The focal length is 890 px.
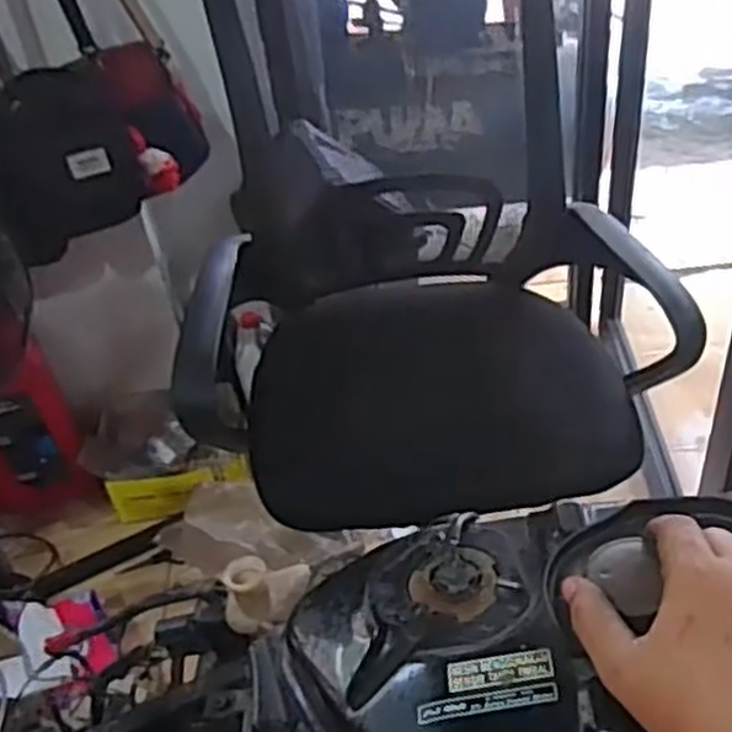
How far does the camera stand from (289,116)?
63.73 inches

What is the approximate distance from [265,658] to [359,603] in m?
0.095

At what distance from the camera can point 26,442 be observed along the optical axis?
63.53 inches

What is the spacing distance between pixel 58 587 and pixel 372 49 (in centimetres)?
129.0

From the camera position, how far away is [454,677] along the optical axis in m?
0.437

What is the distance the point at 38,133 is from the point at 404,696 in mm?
1170

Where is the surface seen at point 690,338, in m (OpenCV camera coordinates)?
(0.389, -0.031, 1.036)

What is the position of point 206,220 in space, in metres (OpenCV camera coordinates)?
(-0.253, -0.225, 1.654)

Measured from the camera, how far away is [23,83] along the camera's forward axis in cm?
137.5

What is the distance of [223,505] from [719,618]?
3.711 feet

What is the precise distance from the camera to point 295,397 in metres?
1.149

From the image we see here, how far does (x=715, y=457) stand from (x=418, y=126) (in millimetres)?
1181

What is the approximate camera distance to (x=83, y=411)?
165.5 cm

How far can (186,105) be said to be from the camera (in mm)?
1449

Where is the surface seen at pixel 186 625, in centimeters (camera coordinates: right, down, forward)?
(-13.1, 19.8, 67.4)

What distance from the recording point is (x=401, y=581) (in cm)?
50.5

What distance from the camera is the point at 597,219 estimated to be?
1.174m

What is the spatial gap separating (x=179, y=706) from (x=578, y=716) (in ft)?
1.247
